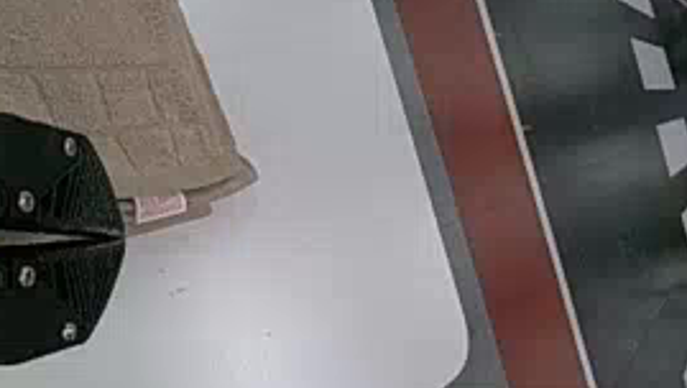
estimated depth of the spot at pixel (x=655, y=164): 5.44 m
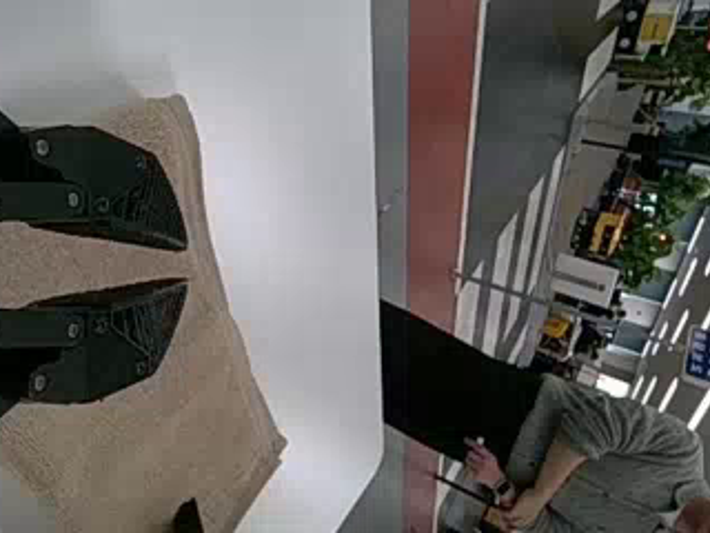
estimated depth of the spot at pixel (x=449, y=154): 2.92 m
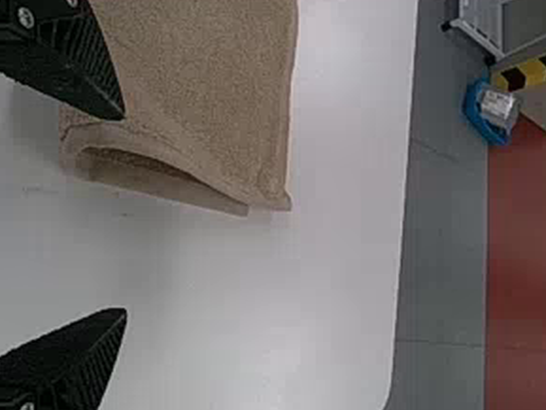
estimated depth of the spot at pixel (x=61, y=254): 0.25 m
